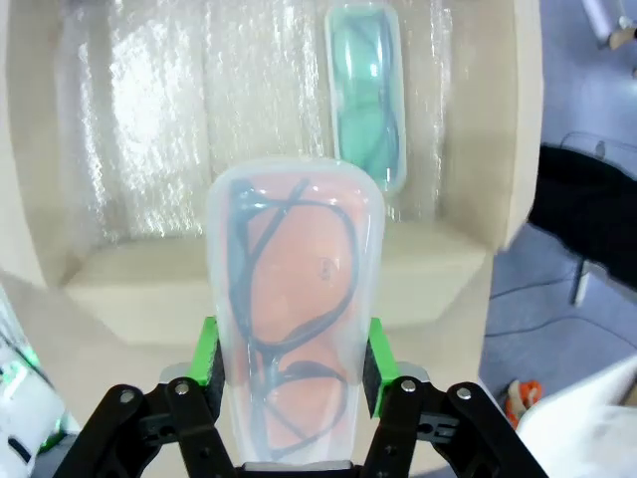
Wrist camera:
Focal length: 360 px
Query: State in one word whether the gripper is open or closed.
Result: Closed
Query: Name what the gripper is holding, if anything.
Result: a translucent plastic case
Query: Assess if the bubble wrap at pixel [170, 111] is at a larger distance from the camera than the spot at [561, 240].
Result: No.
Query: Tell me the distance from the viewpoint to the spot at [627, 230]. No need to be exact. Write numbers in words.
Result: Sixty-four centimetres.
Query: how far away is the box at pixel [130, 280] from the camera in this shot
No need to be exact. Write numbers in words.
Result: Twenty-five centimetres.
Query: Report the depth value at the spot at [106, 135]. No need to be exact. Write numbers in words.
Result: Twenty-eight centimetres.
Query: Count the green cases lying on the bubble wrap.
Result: one green case
